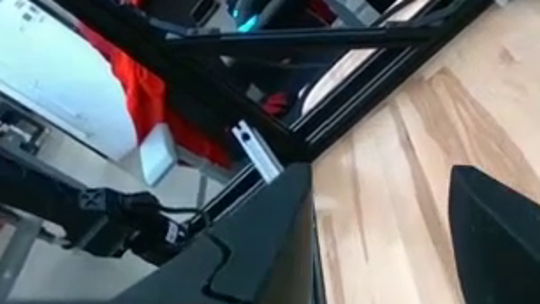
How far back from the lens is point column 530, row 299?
7.1 cm

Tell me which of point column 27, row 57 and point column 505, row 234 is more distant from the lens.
Point column 27, row 57

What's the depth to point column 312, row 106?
78.7 cm

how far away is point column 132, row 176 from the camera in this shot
439.0 cm

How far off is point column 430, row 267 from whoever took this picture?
47.8 cm

